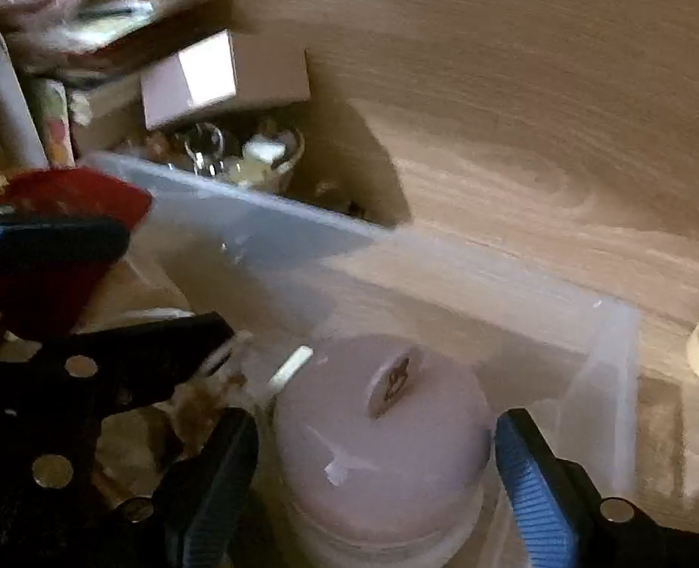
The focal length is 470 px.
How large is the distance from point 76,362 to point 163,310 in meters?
0.080

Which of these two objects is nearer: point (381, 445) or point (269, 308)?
point (381, 445)

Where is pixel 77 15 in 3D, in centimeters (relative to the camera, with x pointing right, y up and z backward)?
(-15.7, 15.4, -20.1)

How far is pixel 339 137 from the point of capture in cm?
28.2

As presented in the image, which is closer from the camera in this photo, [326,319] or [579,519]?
[579,519]

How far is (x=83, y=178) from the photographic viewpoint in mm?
166

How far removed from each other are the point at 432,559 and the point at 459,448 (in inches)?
1.78

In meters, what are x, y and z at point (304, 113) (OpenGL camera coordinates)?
(-0.029, 0.108, -0.281)

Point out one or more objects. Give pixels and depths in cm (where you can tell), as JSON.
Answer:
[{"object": "clear bin", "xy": [599, 330]}, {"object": "lidded jar", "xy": [381, 450], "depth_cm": 10.8}, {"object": "red pouch", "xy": [60, 293], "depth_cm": 14.8}]

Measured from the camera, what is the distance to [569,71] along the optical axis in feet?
0.657

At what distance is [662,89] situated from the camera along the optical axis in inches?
7.13

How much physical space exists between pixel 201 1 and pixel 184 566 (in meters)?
0.285

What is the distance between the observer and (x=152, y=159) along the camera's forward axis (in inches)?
9.16

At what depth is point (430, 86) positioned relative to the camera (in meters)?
0.240

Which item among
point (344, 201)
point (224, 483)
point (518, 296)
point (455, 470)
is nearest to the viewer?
point (224, 483)

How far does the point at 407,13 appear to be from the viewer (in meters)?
0.219

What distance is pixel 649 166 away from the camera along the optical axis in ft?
0.680

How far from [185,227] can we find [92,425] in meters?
0.142
